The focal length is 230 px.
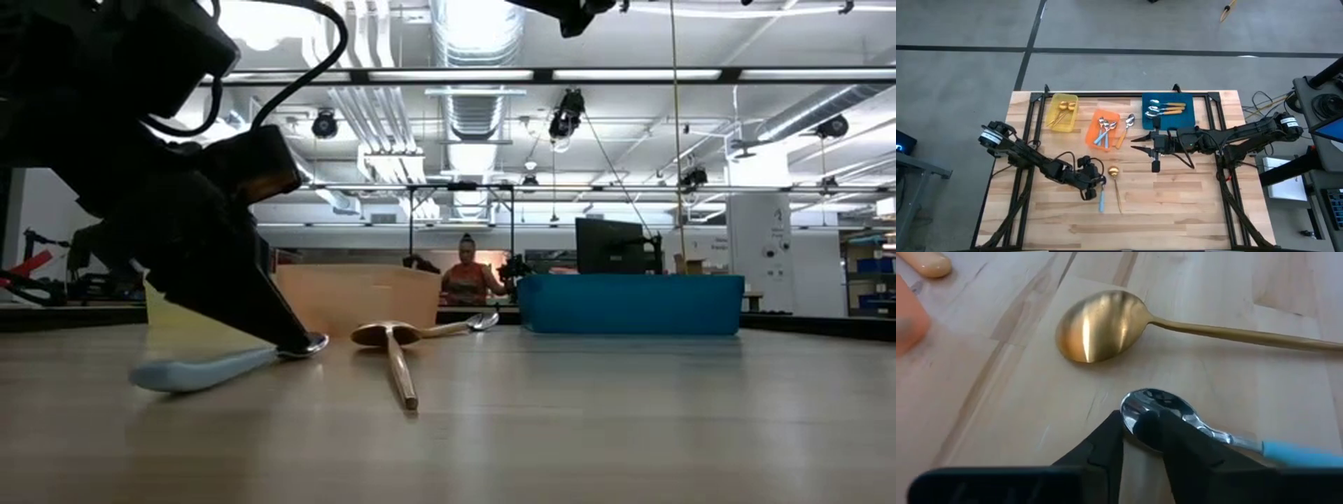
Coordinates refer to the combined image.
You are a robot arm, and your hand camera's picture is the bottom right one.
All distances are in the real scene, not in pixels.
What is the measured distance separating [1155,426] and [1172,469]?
20 mm

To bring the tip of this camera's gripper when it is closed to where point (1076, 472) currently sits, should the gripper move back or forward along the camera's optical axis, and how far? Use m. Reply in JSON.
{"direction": "back", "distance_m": 0.075}

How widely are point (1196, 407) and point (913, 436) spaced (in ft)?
0.444

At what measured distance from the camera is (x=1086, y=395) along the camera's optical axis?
0.381 ft

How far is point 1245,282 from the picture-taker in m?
0.164

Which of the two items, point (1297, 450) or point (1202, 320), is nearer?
point (1297, 450)

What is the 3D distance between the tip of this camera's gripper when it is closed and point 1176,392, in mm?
25

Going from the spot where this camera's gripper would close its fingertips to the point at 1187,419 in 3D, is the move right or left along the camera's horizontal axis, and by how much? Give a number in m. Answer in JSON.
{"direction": "right", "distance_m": 0.021}

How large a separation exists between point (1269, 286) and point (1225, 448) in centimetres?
15.2

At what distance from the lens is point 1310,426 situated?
11.7 cm

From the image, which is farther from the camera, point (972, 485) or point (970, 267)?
point (970, 267)

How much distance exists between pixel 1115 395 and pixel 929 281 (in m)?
0.141

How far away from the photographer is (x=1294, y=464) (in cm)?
10.3

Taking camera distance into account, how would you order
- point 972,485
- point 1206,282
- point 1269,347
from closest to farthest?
point 972,485
point 1269,347
point 1206,282

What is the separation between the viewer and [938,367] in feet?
0.385

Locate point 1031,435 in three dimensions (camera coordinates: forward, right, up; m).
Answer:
(0.106, -0.042, -0.026)

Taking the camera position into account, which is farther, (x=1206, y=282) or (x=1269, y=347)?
(x=1206, y=282)

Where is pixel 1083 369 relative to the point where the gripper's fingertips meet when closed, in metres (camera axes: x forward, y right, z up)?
(0.013, -0.031, 0.025)

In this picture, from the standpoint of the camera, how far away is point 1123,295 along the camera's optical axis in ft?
0.426

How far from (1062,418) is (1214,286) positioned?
5.38 inches

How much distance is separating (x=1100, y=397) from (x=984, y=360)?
66 mm

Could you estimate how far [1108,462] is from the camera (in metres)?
0.060

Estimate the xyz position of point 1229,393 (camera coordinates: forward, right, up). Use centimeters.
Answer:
(12.2, 5.9, -0.7)

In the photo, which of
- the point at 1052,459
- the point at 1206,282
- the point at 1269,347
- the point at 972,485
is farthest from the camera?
the point at 1206,282

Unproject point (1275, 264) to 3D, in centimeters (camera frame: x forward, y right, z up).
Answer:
(17.7, 12.2, 9.1)

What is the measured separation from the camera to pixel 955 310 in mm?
134

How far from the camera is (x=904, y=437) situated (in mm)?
101
